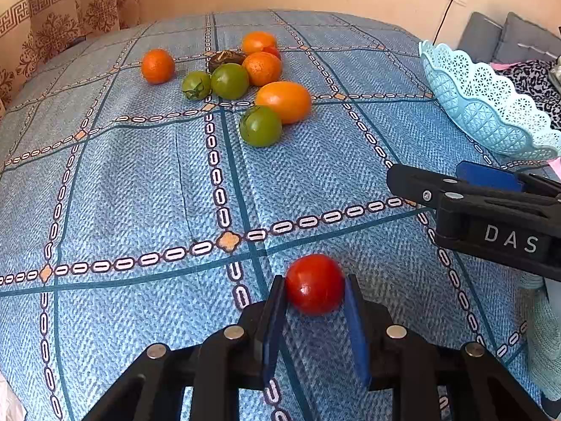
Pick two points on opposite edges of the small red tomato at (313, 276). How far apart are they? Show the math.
Real span: about 2.8 cm
Edges: (310, 255), (320, 314)
Span in pixels = sqrt((320 - 310)^2 + (314 - 255)^2) = 60 px
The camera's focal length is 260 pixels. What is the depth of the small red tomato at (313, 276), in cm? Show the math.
Depth = focal length * real span / span in pixels = 260 * 2.8 / 60 = 12.1 cm
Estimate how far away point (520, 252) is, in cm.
7.2
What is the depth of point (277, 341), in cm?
8.6
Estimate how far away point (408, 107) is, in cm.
25.3
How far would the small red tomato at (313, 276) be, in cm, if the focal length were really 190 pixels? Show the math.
Depth = focal length * real span / span in pixels = 190 * 2.8 / 60 = 8.9 cm
